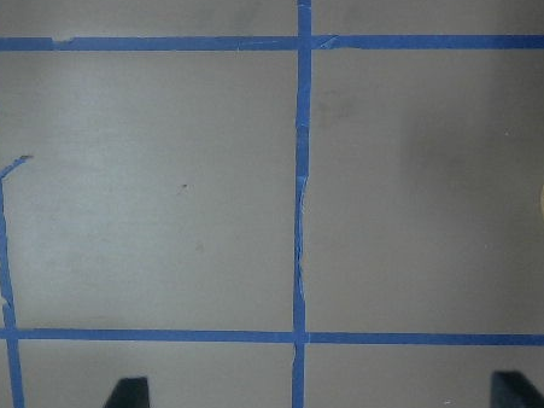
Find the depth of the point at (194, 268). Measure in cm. Approximately 46.2 centimetres.
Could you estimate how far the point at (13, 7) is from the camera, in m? Approximately 0.414 metres.
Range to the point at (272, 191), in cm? Approximately 44.3 centimetres.
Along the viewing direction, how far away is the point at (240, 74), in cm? Approximately 42.1 centimetres.
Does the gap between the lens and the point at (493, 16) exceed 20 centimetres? Yes.
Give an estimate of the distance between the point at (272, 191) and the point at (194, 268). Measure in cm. Approximately 9.1 centimetres.
